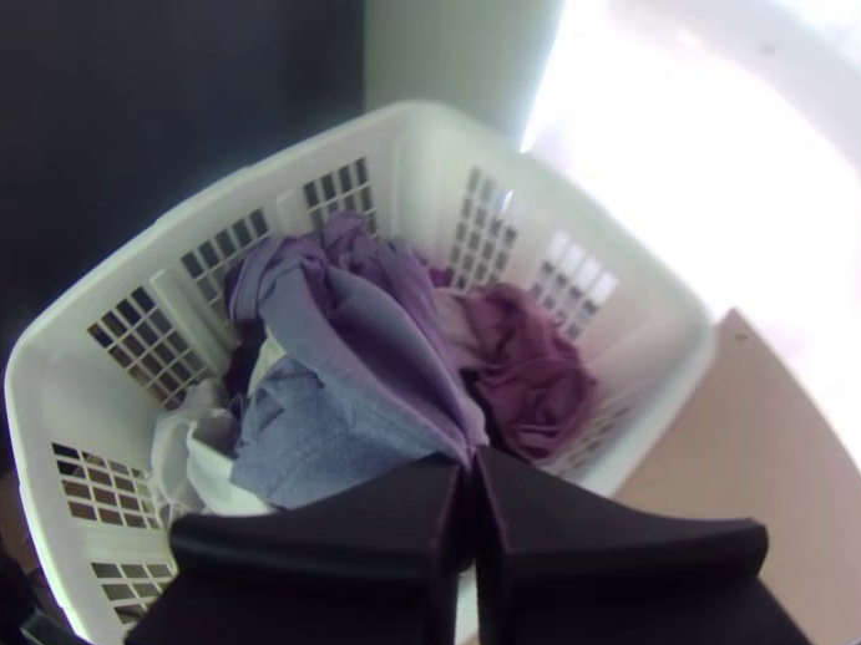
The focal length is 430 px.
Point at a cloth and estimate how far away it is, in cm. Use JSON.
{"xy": [535, 384], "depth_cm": 43.2}
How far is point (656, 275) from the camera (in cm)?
34.8
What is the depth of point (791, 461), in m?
0.292
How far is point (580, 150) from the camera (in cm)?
63.1
